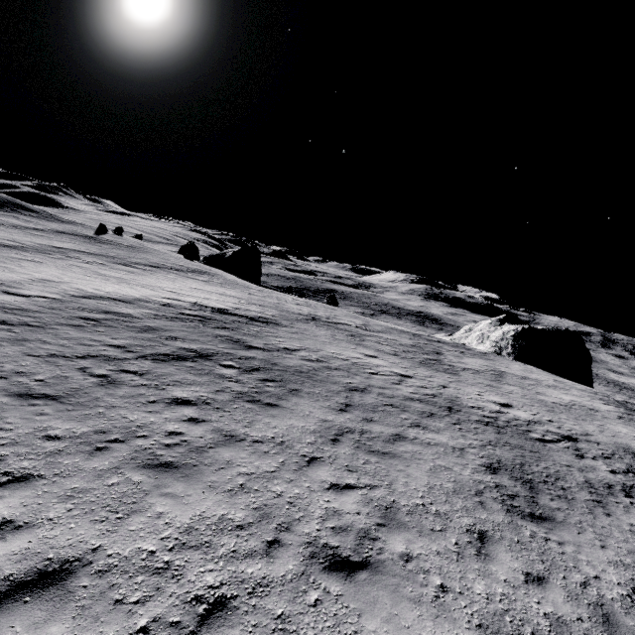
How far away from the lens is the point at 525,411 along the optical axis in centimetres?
1725

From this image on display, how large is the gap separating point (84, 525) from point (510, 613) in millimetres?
7165

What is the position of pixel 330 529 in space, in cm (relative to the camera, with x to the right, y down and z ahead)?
(26, 412, 617)

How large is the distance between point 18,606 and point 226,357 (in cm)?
1008

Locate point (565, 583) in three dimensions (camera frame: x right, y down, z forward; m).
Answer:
(4.94, 5.31, 6.33)

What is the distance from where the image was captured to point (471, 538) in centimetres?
692

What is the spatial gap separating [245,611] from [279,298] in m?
31.5

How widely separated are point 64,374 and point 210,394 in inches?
160

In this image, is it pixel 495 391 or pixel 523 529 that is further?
pixel 495 391

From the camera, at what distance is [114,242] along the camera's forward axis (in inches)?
1774

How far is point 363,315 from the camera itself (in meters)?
79.2

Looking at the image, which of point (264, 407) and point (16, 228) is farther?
point (16, 228)

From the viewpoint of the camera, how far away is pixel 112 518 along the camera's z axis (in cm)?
524

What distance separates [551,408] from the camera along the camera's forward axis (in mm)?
19047

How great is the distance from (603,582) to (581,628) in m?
1.87

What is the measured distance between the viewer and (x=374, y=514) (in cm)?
687

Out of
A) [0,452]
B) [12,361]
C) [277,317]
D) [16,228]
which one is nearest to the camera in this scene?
[0,452]

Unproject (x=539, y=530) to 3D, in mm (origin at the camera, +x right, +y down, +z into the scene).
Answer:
(5435, 5216, 7781)

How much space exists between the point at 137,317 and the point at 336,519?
14.1 meters

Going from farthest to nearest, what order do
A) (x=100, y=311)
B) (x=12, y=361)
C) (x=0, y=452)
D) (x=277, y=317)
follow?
(x=277, y=317), (x=100, y=311), (x=12, y=361), (x=0, y=452)

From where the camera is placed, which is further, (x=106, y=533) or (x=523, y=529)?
(x=523, y=529)

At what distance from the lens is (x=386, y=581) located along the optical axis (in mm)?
5371

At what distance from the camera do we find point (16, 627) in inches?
143
